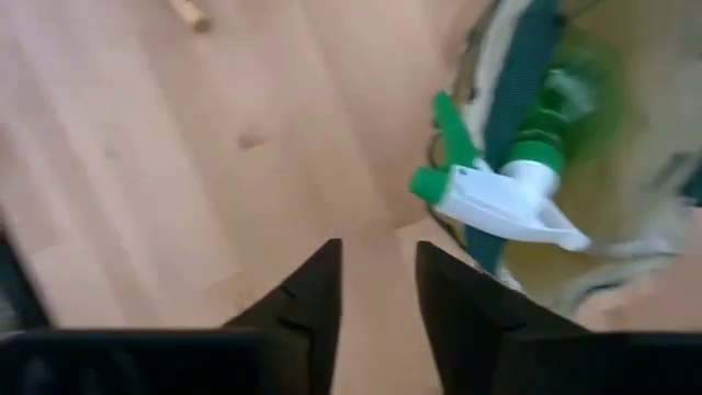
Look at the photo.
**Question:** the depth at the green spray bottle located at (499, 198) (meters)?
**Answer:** Its depth is about 0.162 meters.

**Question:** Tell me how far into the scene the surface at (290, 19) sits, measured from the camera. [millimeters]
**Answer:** Somewhere near 293 millimeters.

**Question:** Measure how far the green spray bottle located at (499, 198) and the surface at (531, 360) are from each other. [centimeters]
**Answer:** Somewhere around 12.1 centimeters.

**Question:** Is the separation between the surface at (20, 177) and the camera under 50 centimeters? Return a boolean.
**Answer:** true

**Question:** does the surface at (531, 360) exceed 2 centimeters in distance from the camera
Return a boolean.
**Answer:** true

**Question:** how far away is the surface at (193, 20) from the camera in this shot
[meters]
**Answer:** 0.292 meters or so.

